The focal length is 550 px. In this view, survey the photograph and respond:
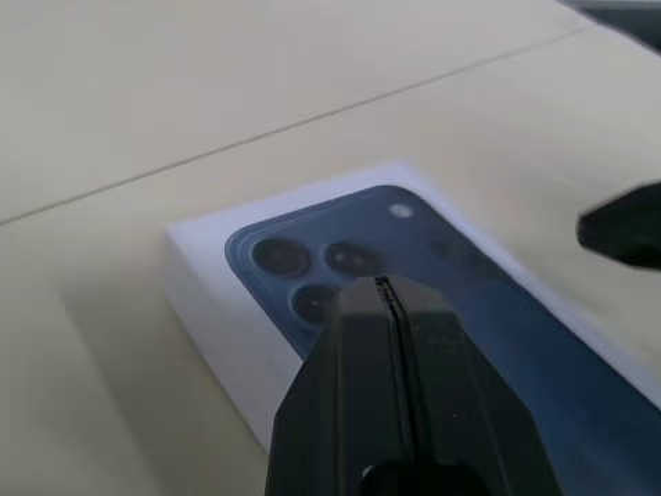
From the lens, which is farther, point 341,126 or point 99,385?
point 341,126

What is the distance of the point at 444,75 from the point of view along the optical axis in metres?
0.320

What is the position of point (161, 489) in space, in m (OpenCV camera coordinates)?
(-0.038, 0.054, 0.122)

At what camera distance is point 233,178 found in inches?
8.01

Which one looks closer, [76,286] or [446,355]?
[446,355]

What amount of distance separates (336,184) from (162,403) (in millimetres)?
78

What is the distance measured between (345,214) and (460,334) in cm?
8.7

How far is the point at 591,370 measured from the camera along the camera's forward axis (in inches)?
5.41

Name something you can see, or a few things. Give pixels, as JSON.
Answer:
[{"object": "lid", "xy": [552, 369]}]

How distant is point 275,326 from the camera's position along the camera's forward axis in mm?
130

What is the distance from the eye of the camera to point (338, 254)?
0.145 metres

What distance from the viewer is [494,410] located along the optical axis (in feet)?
0.211

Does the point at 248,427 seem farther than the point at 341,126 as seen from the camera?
No

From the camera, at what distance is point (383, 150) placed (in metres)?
0.242

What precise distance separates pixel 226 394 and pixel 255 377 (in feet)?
0.051

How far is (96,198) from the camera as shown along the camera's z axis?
0.179 meters

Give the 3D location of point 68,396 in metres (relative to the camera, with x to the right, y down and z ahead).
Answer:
(-0.063, 0.036, 0.131)
